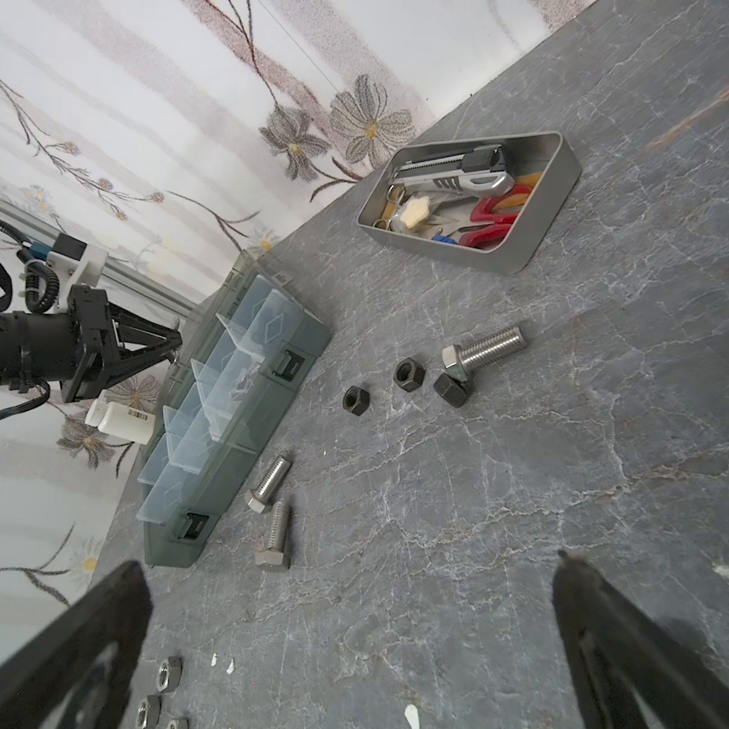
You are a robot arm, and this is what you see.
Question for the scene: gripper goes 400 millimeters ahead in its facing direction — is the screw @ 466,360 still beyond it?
no
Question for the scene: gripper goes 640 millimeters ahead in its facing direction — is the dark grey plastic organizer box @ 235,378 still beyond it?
no
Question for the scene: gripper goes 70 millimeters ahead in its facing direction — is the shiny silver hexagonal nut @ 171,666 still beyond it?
yes
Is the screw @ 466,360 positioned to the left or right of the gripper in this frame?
right
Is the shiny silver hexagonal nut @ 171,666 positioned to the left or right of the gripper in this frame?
left
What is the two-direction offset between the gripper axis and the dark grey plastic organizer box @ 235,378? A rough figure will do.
12 centimeters left, then 14 centimeters down
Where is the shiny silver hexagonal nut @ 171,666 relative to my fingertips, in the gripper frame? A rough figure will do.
17 centimeters left, then 33 centimeters down, then 16 centimeters forward
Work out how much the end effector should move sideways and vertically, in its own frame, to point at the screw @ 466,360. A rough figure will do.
8 centimeters right, then 4 centimeters down
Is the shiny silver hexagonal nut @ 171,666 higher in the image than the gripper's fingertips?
no
